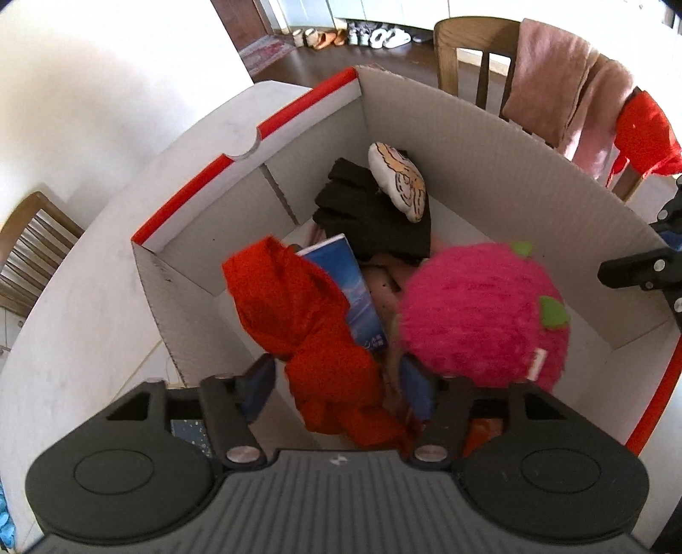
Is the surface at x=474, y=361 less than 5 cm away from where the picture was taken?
no

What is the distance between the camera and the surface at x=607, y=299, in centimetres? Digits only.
14.8

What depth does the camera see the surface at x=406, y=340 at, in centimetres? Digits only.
14.0

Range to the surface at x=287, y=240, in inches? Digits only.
10.8

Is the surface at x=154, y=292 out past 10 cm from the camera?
yes

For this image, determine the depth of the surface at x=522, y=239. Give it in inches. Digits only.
7.7

